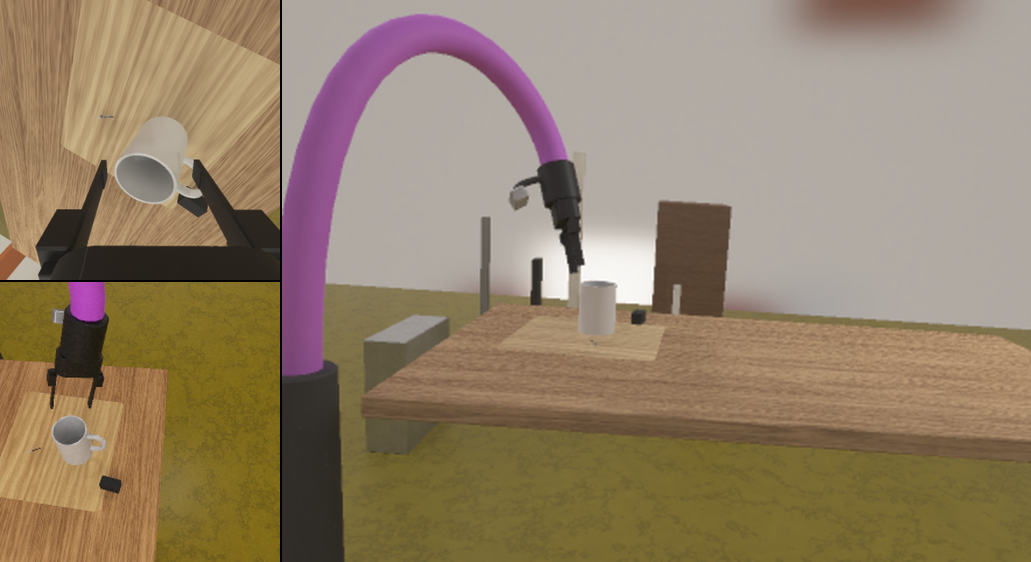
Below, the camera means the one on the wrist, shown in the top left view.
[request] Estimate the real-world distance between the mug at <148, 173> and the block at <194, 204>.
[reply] In the real scene, the mug at <148, 173> and the block at <194, 204> are separated by 9.5 cm, point to point.
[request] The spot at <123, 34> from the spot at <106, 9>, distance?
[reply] The spot at <123, 34> and the spot at <106, 9> are 3.2 cm apart.
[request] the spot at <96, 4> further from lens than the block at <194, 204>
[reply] no
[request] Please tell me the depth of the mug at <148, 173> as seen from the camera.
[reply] The camera is separated from the mug at <148, 173> by 25.6 cm.
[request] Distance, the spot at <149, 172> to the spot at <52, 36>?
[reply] Going straight from the spot at <149, 172> to the spot at <52, 36> covers 23.1 cm.
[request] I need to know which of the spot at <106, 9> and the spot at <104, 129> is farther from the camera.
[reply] Between the spot at <104, 129> and the spot at <106, 9>, the one that lies farther from the camera is the spot at <104, 129>.
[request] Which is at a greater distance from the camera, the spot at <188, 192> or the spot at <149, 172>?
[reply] Of the spot at <188, 192> and the spot at <149, 172>, the camera is farther from the spot at <149, 172>.
